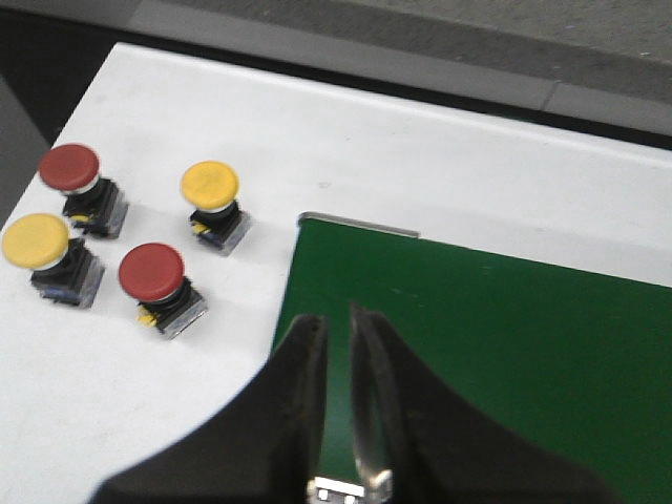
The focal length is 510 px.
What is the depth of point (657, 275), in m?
0.41
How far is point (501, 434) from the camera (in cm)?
7.1
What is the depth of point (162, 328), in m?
0.34
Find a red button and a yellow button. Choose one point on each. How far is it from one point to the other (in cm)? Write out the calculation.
Red button: pixel (152, 268), depth ≈ 31.0 cm
Yellow button: pixel (36, 240), depth ≈ 31.2 cm
Gap in the image plane ≈ 7.2 cm
Depth gap = 31.2 - 31.0 = 0.2 cm
Total distance = √(gap in the image plane² + depth gap²) = √(7.2² + 0.2²) = 7.2 cm
